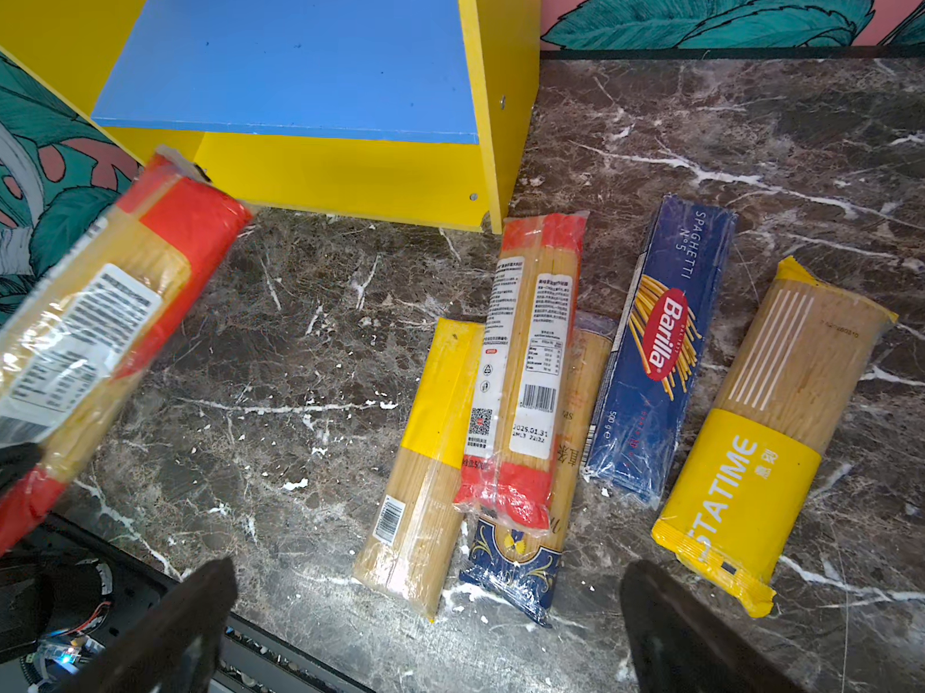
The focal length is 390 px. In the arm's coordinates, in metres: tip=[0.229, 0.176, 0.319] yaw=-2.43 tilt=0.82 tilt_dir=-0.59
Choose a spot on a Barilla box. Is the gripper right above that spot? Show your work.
Barilla box: pixel (652, 369)
Spot straight below the gripper: (506, 519)
Gap right in the image ~ 0.134 m
Gap up in the image ~ 0.116 m
Image right, in the arm's axes = (cos(yaw), sin(yaw)) = (cos(-2.43), sin(-2.43)) = (-0.757, -0.653)
Image up, in the arm's axes = (-sin(yaw), cos(yaw)) = (0.653, -0.757)
Move = gap right * image right + gap up * image up = 0.134 * (-0.757, -0.653) + 0.116 * (0.653, -0.757) = (-0.026, -0.175) m
Goal = tip + move = (0.229, 0.176) + (-0.026, -0.175) = (0.203, 0.001) m
Distance to move = sqrt((-0.026)**2 + (-0.175)**2) = 0.177 m
Lined up (within 0.02 m)? 0.177 >= 0.02, so no
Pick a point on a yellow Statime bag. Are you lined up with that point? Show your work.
Yellow Statime bag: pixel (740, 489)
Spot straight below the gripper: (506, 519)
Gap right in the image ~ 0.188 m
Gap up in the image ~ 0.022 m
Image right, in the arm's axes = (cos(yaw), sin(yaw)) = (cos(-2.43), sin(-2.43)) = (-0.757, -0.653)
Image up, in the arm's axes = (-sin(yaw), cos(yaw)) = (0.653, -0.757)
Move = gap right * image right + gap up * image up = 0.188 * (-0.757, -0.653) + 0.022 * (0.653, -0.757) = (-0.128, -0.139) m
Goal = tip + move = (0.229, 0.176) + (-0.128, -0.139) = (0.101, 0.037) m
Distance to move = sqrt((-0.128)**2 + (-0.139)**2) = 0.189 m
Lined up (within 0.02 m)? 0.189 >= 0.02, so no
